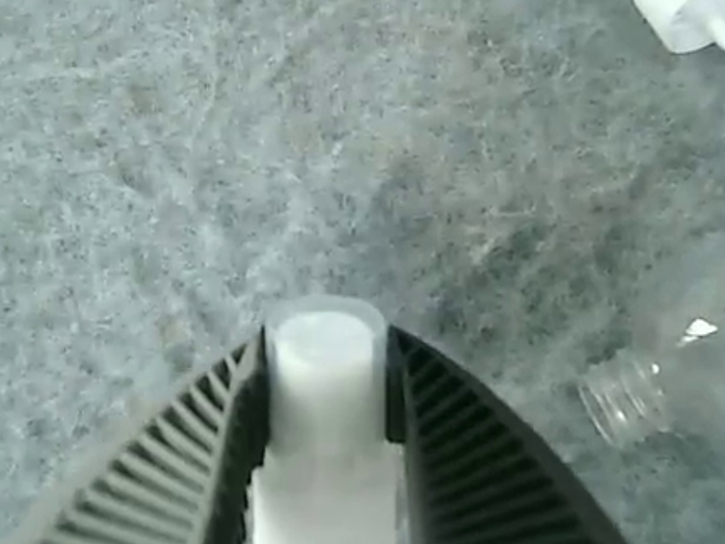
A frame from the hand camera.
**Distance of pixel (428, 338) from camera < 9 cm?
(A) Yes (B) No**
(B) No

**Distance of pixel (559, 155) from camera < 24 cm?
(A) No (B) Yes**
(B) Yes

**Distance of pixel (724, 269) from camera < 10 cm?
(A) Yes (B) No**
(B) No

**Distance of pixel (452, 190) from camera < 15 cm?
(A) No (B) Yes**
(A) No

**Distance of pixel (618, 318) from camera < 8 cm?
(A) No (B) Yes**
(A) No

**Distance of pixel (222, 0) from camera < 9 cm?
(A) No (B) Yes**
(A) No

